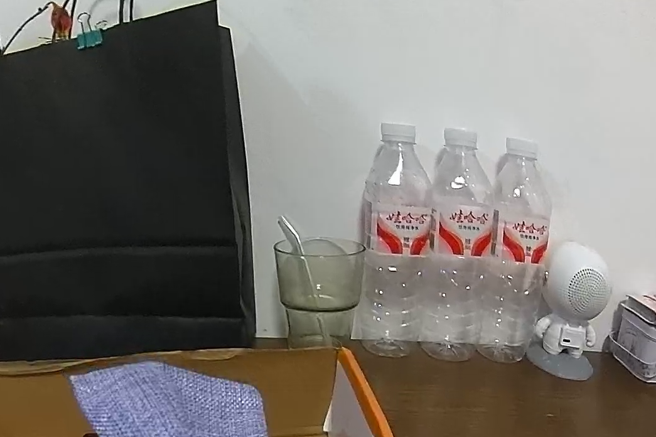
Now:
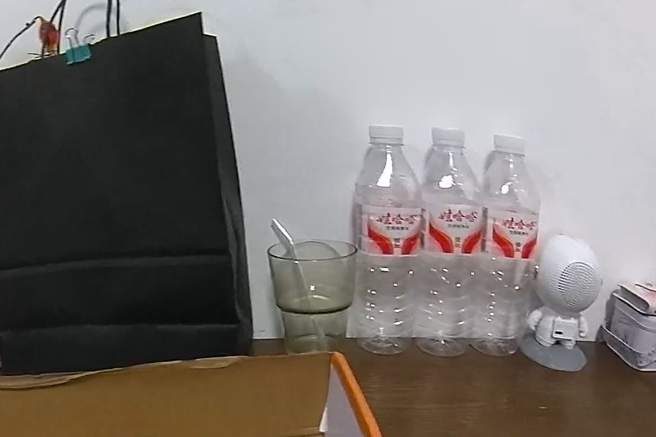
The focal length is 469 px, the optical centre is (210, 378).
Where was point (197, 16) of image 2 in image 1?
[212, 4]
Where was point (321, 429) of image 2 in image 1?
[325, 429]
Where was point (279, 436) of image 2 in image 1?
[280, 434]
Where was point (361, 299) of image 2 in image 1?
[368, 299]
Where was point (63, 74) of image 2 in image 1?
[73, 59]
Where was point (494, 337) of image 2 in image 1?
[501, 344]
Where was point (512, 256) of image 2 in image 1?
[522, 260]
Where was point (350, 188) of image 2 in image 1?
[360, 186]
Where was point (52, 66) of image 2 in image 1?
[62, 51]
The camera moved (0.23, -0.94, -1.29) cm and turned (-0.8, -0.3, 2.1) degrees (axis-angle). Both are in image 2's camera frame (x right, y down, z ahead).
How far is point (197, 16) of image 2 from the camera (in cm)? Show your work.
In image 1: (212, 4)
Lens distortion: too large to triangulate
Depth by eye ≈ 26.9 cm
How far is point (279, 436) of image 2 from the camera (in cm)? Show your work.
In image 1: (280, 434)
Lens distortion: small
Without the rotation = (280, 434) rotated by (0.8, 0.3, -2.1) degrees = (284, 425)
Parallax in y = 425 - 436 = -11 px
Pixels from centre = 425 - 378 = 47 px
Depth = (focal length × move down - pixels from centre × move ahead) / parallax = (469 × (-0.94) - 47 × (-1.29)) / (-11) = (-440.86 - (-60.63)) / (-11) = -380.23 / (-11) = 34.6 cm
